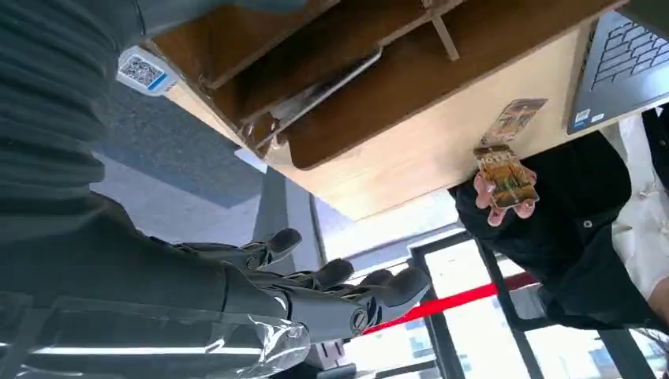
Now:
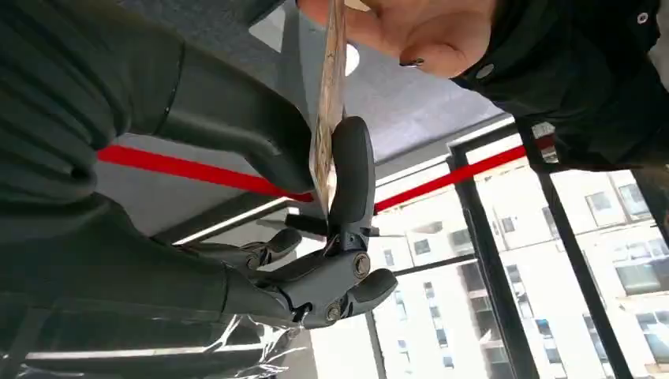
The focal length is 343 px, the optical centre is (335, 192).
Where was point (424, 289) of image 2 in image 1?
out of view
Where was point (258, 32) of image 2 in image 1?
[241, 155]
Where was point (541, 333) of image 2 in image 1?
out of view
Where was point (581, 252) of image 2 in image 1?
[537, 362]
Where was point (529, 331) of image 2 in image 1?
out of view
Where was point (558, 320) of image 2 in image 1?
out of view
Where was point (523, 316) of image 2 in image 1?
out of view
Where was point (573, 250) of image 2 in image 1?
[529, 360]
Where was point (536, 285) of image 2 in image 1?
out of view
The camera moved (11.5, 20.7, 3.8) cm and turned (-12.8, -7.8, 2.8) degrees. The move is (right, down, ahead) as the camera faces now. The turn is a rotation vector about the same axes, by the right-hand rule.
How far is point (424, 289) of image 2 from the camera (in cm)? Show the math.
Match in image 1: out of view, so can't triangulate
Estimated depth ≈ 355.6 cm
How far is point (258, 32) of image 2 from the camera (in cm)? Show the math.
Match in image 1: (241, 155)
Lens distortion: small
With the camera's turn undone = (241, 155) rotated by (12.8, 7.8, -2.8) degrees = (283, 80)
Disparity in y = 80 - 32 = 48 px
Pixels from centre = 80 - 192 = -112 px
Depth = (focal length * move down - pixels from centre * move ahead) / disparity = (343 * 20.7 - (-112) * 3.8) / 48 = (7100.1 - (-425.6)) / 48 = 7525.7 / 48 = 156.8 cm
